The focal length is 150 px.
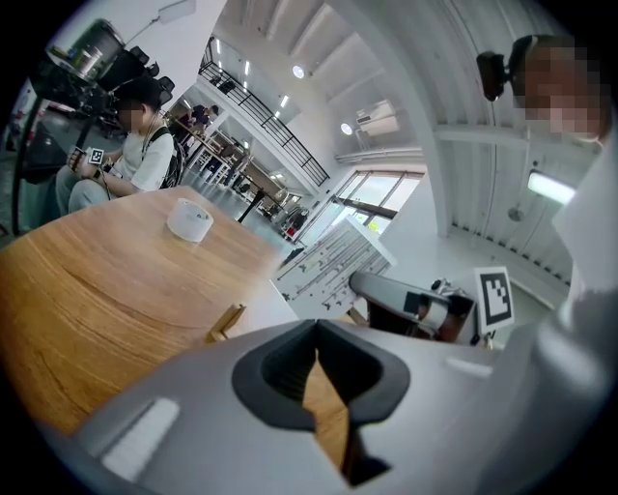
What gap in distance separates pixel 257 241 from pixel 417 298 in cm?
72.4

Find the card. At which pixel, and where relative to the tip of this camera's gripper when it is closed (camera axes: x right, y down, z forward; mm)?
(332,258), offset (18, -39, 66)

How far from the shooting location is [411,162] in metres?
3.331

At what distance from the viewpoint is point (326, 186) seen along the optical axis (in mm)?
5686

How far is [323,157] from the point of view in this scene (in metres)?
5.427

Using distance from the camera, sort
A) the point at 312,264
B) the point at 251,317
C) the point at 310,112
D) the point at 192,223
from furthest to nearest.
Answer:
the point at 310,112 > the point at 192,223 > the point at 251,317 > the point at 312,264

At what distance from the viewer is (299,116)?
4283 millimetres

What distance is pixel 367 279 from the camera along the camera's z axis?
0.148 m

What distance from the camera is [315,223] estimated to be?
208.34 inches

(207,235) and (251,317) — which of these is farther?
(207,235)

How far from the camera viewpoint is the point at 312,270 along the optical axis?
17.5cm

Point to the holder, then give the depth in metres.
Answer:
(223, 322), 0.168 metres

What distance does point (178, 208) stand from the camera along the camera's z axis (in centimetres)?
26.7

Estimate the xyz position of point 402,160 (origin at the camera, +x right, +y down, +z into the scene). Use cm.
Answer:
(273.6, -261.3, 357.9)

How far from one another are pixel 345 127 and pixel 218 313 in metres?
6.291

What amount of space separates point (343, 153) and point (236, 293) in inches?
263.51

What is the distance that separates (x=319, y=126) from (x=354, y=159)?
6.143ft

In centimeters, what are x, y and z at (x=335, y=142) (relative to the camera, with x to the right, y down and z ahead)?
(99.2, -423.4, 513.5)

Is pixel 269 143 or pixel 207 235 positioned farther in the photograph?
pixel 269 143
